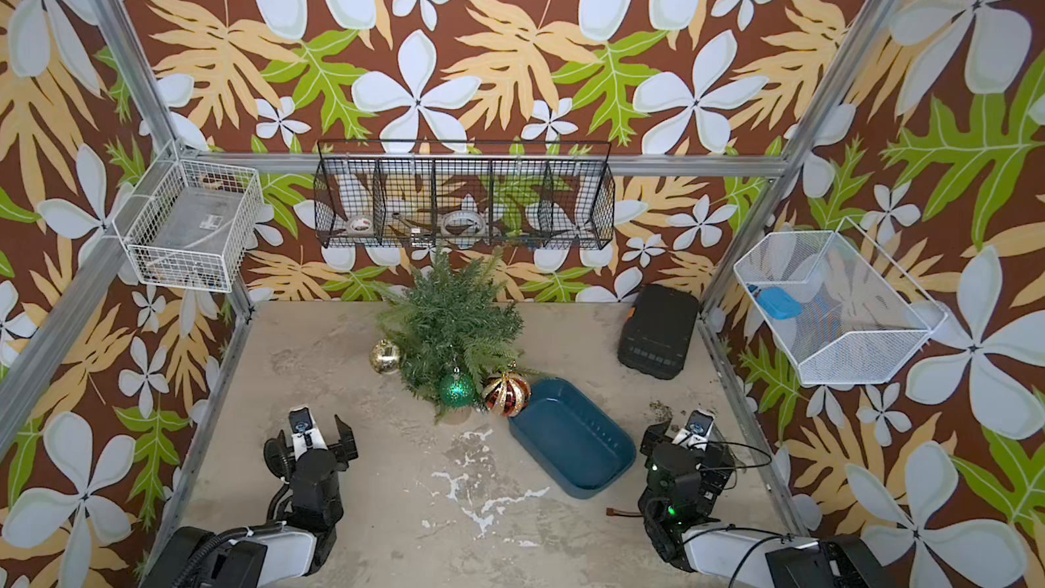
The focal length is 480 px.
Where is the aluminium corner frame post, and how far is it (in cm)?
(89, 273), 70.7 cm
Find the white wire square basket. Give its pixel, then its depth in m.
(192, 224), 0.875 m
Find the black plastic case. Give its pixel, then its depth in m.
(658, 326), 1.150 m
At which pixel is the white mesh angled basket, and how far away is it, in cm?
(861, 317), 79.5 cm
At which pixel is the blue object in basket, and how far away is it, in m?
(778, 302), 0.877 m
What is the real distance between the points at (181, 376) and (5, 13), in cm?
61.5
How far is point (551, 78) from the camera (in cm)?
84.6
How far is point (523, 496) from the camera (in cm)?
92.0
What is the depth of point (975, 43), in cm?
62.9
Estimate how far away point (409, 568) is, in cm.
83.9
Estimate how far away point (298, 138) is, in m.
0.929
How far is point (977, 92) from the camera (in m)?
0.621
